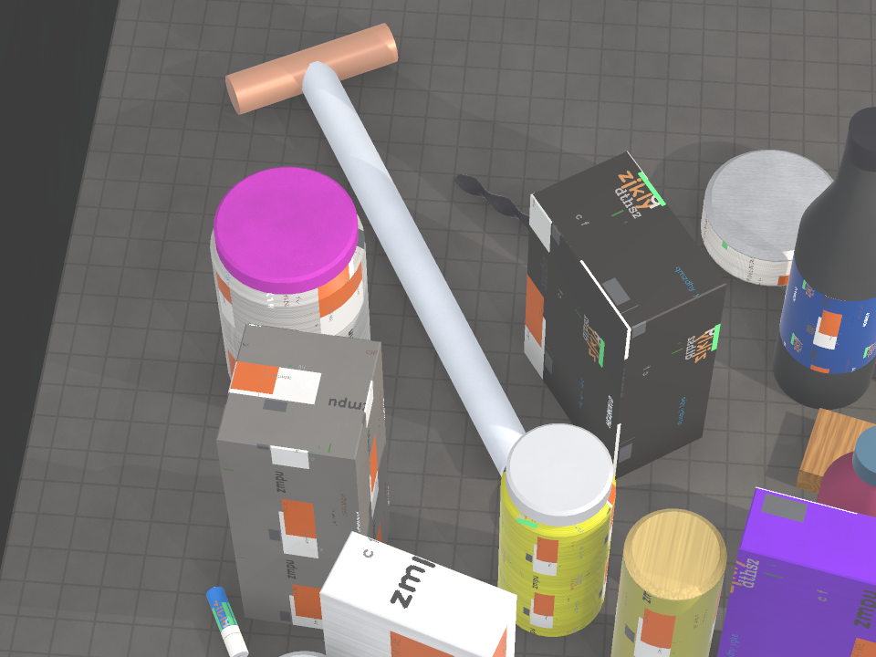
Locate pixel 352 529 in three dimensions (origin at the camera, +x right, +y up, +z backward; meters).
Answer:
(-0.044, -0.105, -1.261)

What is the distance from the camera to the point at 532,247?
1370 millimetres

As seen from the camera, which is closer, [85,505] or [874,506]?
[874,506]

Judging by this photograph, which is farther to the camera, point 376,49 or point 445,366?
point 376,49

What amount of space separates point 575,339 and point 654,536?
162mm

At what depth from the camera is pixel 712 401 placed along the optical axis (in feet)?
4.750

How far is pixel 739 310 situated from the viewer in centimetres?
148.3

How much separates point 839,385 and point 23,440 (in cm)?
97.7

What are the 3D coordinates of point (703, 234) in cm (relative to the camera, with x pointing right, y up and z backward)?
(16.4, 5.9, -150.4)

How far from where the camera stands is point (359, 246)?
4.448ft

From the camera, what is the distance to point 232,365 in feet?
4.678

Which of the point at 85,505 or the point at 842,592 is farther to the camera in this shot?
the point at 85,505

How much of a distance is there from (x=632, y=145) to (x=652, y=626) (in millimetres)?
402

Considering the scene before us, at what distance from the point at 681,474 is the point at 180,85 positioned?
1.404ft

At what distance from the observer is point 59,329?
1.479 meters

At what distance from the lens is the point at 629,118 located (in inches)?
61.68

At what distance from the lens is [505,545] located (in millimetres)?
1303
